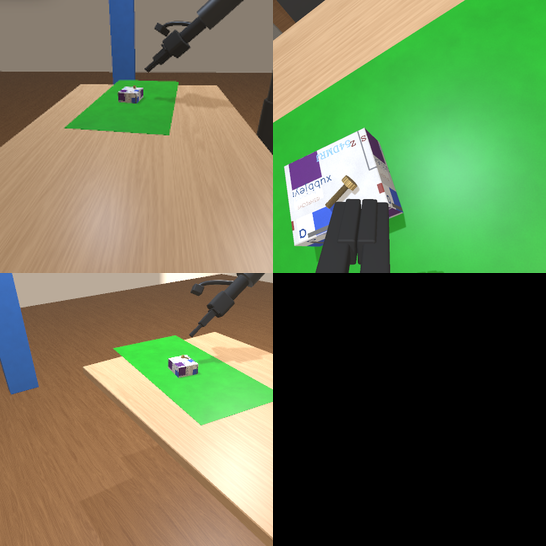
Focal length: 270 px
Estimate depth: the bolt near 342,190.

The depth is 0.196m.

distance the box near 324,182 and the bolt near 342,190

Somewhere around 0.024m.

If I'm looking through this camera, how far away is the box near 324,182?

It's 0.211m away.

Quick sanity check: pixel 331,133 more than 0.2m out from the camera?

Yes

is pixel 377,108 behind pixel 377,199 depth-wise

Yes

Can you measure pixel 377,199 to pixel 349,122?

It's about 0.106m.

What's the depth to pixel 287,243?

Roughly 0.239m from the viewpoint.

